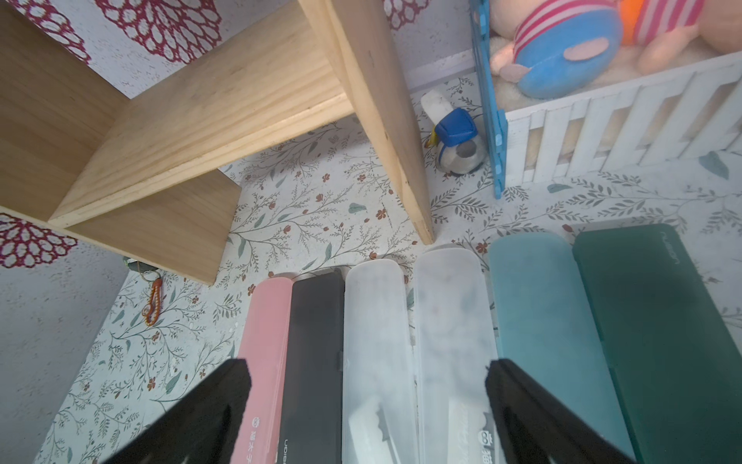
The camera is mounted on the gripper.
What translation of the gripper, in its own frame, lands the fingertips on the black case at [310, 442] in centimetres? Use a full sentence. In the tool frame, the black case at [310, 442] is offset from the fingertips by 6 centimeters to the left, 21 centimeters down and 8 centimeters forward.
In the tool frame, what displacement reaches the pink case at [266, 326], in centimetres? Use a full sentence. In the end effector's own frame, reaching the pink case at [266, 326] takes a move of 14 centimeters to the left, 18 centimeters down and 19 centimeters forward.
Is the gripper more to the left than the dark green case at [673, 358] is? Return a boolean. True
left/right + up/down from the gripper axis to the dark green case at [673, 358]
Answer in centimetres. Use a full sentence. To line the gripper up with the dark green case at [673, 358] in its own frame, it should move 22 centimeters to the right and 8 centimeters down.
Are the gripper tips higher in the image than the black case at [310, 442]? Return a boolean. True.
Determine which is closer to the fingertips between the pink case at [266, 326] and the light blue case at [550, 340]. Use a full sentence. The jaws are nearer to one of the pink case at [266, 326] and the light blue case at [550, 340], namely the light blue case.
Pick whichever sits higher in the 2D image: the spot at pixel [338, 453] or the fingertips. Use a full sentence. The fingertips are higher in the 2D image.
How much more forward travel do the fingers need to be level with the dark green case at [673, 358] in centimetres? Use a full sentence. The fingertips would draw level with the dark green case at [673, 358] after a forward move of 7 centimeters.
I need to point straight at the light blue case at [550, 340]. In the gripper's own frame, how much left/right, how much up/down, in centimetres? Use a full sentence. The alignment correction needed for the light blue case at [550, 340] in the gripper's frame is 16 centimeters to the right and 10 centimeters down.
